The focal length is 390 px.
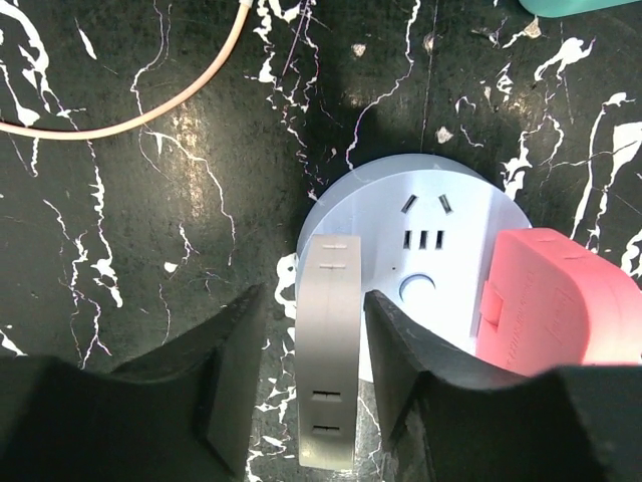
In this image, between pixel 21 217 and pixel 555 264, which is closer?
pixel 555 264

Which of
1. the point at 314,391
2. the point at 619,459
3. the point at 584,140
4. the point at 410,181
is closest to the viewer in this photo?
the point at 619,459

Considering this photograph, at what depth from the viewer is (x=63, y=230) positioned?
175 millimetres

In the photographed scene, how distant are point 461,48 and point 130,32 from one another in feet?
0.412

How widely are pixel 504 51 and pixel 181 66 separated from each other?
125 mm

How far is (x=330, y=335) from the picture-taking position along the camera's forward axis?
0.098 metres

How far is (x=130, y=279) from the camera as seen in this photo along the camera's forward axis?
0.187 metres

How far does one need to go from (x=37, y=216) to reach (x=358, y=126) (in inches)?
5.78

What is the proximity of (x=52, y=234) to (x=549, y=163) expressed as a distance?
0.224 m

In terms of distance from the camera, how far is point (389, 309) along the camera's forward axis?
119mm

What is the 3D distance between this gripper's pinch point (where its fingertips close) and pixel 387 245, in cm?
3.3

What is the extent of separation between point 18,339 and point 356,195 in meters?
0.190

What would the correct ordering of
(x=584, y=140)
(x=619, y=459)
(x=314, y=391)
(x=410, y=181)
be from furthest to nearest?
1. (x=584, y=140)
2. (x=410, y=181)
3. (x=314, y=391)
4. (x=619, y=459)

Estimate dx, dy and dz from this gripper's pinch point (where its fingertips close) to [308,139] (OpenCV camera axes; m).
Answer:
(-0.004, -0.063, 0.013)

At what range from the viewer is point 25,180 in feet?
0.544

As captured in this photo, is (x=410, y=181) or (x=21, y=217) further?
(x=21, y=217)

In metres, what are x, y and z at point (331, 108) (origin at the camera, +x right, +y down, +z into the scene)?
(0.004, -0.055, 0.158)

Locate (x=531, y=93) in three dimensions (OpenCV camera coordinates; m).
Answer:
(0.085, -0.061, 0.157)

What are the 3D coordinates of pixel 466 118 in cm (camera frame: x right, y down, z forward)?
(6.0, -5.2, 16.1)

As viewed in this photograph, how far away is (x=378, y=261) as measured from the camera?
15.4 centimetres

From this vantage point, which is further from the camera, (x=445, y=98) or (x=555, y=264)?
(x=445, y=98)

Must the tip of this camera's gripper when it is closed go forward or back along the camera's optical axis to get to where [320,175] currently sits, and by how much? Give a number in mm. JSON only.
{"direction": "forward", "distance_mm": 20}

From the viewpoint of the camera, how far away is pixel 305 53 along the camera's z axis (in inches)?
5.88

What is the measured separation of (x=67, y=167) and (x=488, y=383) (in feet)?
0.582

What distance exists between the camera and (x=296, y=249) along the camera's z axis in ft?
0.599

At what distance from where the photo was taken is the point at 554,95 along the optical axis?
6.22 inches

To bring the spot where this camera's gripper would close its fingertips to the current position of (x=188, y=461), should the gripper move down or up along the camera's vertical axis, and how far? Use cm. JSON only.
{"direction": "down", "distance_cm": 1.8}
